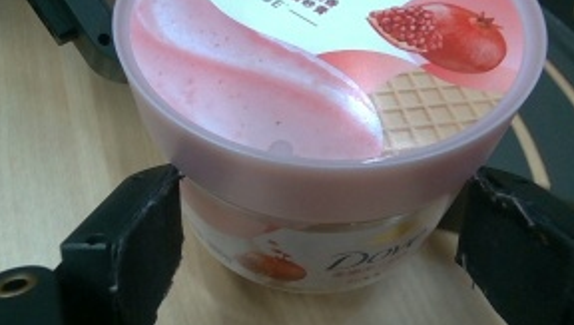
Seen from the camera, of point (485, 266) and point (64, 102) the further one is point (64, 102).
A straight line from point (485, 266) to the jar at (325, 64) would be 52 mm long.
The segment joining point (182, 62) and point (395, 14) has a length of 42 mm.
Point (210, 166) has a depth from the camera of 77 mm.
